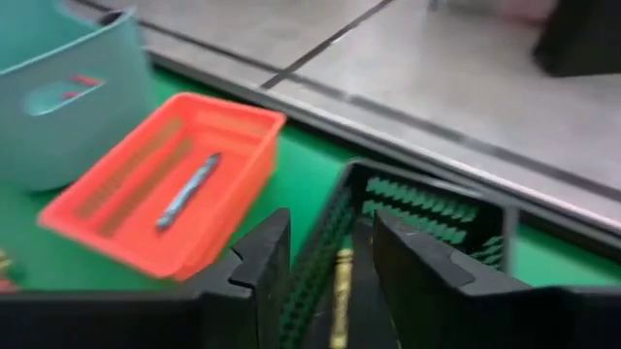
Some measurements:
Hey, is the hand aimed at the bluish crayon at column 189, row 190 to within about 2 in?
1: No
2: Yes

1

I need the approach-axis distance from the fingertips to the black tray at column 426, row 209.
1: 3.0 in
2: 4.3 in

2

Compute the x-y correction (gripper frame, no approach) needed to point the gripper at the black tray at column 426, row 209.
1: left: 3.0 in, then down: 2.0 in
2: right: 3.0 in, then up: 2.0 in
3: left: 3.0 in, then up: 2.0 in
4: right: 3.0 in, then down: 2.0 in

4

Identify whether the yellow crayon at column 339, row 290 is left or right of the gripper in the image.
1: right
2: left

1

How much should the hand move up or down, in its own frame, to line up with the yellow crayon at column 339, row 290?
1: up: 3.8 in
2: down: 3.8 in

2

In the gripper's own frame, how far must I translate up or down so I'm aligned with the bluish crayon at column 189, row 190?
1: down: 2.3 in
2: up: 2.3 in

1

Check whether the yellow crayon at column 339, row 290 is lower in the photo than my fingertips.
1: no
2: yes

2

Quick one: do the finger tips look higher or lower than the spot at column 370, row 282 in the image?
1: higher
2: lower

1

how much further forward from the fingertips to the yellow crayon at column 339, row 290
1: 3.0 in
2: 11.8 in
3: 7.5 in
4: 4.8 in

1

